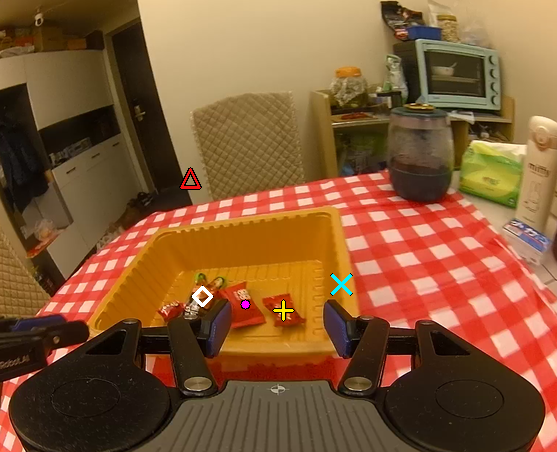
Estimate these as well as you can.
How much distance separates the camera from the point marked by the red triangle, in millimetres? About 1414 millimeters from the camera.
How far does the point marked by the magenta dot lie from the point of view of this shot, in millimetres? I'd estimate 290 millimeters.
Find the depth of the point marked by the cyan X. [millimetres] About 229 millimeters.
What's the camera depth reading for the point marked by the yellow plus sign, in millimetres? It's 276 millimeters away.
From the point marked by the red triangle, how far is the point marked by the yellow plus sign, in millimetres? 1283 millimeters or so.
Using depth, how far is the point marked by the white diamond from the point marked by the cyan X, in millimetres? ~167 millimeters
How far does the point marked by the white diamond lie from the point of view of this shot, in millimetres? Around 305 millimeters.
